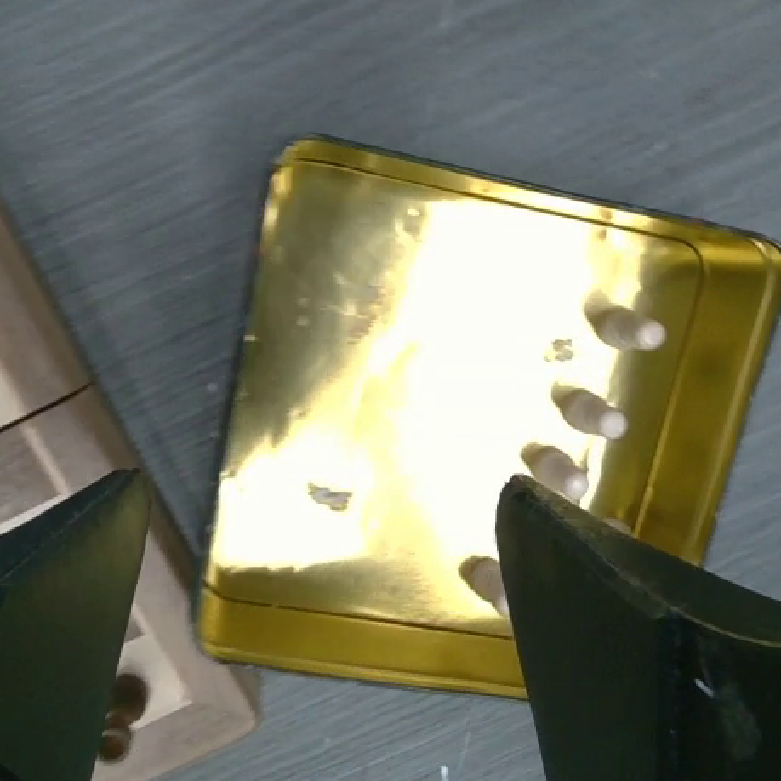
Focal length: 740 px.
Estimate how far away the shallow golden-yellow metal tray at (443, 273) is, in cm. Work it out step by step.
Actual size ≈ 17.3 cm
Opposite edges: (235, 391), (722, 488)
Apparent size = √((722 − 235)² + (488 − 391)²) = 497 px
Depth = focal length × actual size ÷ apparent size = 740 × 17.3 ÷ 497 = 25.8 cm
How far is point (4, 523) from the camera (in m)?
0.255
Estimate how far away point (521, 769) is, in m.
0.319
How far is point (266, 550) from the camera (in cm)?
28.7
